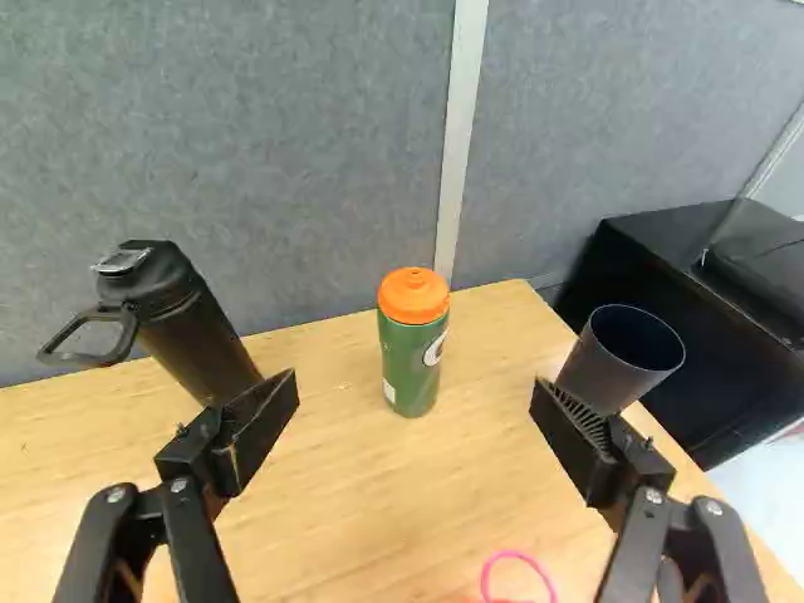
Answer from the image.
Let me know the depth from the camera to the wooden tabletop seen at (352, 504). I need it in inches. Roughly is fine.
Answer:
13in
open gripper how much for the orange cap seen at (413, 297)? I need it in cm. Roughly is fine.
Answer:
7cm
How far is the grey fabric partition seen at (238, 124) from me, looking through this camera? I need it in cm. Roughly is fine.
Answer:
34cm
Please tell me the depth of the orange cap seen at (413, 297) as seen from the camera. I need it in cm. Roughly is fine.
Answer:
28cm
